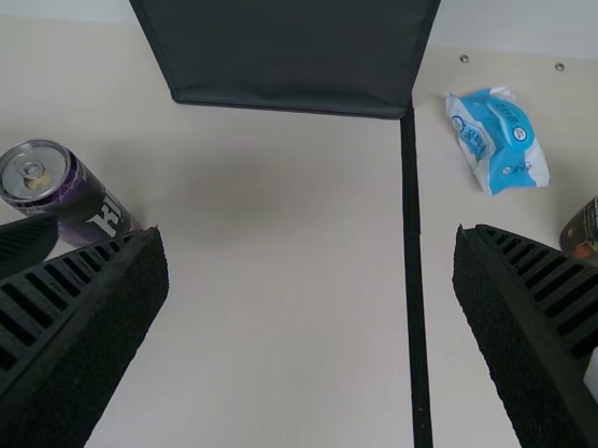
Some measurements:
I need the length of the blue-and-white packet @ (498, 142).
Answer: 129mm.
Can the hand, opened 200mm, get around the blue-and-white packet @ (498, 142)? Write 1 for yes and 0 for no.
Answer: 1
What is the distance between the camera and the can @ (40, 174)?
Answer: 309mm.
